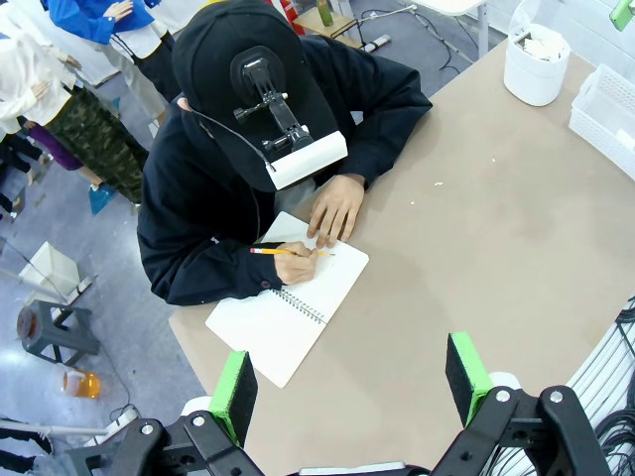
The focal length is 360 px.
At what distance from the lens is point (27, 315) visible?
1511mm

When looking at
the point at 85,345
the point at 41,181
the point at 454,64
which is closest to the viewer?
the point at 85,345

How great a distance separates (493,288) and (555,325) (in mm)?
131

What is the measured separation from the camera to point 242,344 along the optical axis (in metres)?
0.646

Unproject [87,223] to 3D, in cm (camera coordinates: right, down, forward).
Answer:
(-167.5, -14.3, 225.5)

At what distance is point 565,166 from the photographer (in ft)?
1.945

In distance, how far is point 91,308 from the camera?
194.4cm

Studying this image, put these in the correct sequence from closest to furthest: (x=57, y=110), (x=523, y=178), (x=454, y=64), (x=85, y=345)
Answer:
1. (x=523, y=178)
2. (x=57, y=110)
3. (x=85, y=345)
4. (x=454, y=64)

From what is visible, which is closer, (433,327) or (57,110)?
(433,327)

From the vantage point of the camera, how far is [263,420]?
58.1cm

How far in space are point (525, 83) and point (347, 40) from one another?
1.640m

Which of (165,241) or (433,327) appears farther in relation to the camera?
(165,241)

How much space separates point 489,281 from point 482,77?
493mm

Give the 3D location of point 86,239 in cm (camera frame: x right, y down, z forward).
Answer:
(-163.8, -2.6, 219.6)

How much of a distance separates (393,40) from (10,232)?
3836mm

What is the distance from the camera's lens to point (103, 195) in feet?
7.464

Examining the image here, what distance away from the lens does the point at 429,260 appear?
611mm

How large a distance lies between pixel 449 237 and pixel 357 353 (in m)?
0.261

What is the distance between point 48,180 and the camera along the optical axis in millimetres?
2724

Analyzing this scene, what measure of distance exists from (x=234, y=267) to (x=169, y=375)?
1313 mm

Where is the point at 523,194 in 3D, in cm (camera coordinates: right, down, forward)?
(39.1, -9.2, 60.1)

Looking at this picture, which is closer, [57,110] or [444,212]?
[444,212]

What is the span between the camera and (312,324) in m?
0.623
